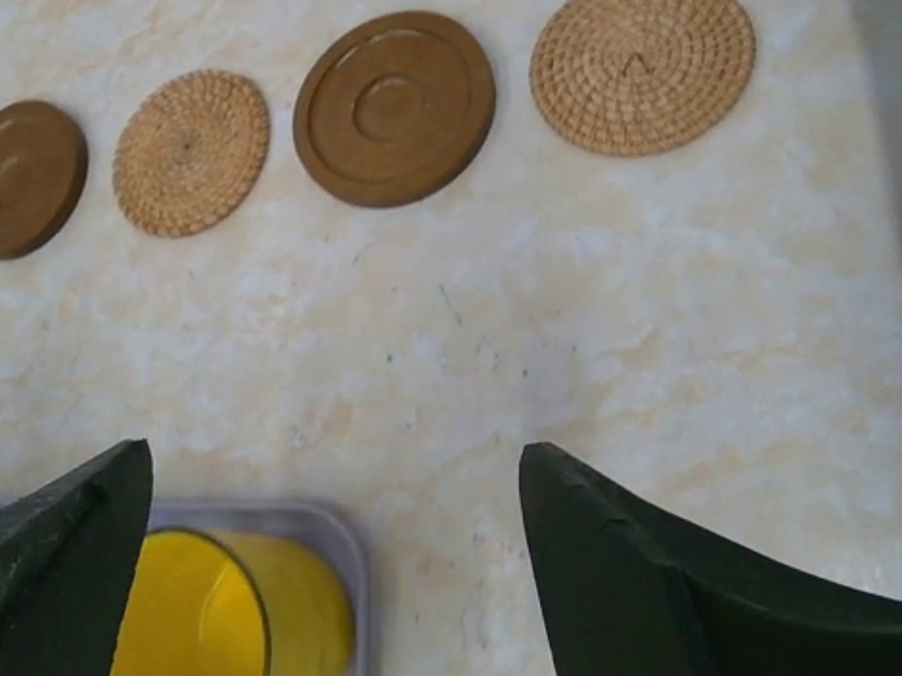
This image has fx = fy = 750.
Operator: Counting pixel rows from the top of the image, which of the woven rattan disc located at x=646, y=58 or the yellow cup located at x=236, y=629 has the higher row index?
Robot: The yellow cup
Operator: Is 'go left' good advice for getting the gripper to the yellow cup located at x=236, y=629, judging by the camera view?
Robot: Yes
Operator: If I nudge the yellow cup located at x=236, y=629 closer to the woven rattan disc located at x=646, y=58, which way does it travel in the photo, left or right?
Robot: Right
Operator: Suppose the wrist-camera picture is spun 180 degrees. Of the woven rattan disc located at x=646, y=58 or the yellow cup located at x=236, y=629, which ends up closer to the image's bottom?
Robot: The woven rattan disc
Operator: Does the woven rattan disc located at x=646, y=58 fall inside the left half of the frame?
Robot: No
